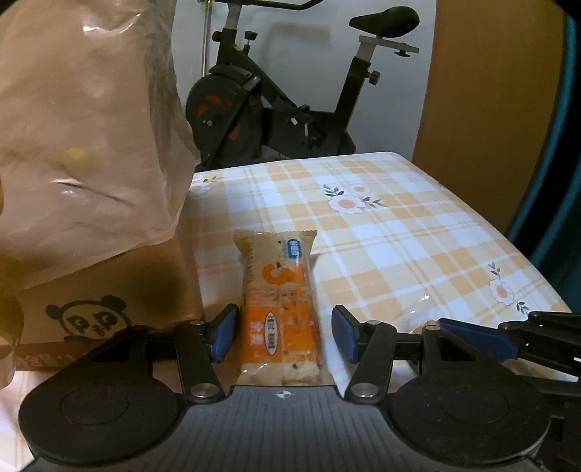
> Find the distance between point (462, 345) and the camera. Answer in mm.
I'd estimate 74 millimeters.
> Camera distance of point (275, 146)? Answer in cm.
The depth is 113.1 centimeters.
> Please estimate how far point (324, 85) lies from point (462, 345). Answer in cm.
Best guess: 126.4 centimeters.
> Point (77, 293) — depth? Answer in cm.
8.4 centimeters or so.
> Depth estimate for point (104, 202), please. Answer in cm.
Estimated at 6.8 centimeters.
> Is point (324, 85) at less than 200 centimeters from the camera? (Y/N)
Y
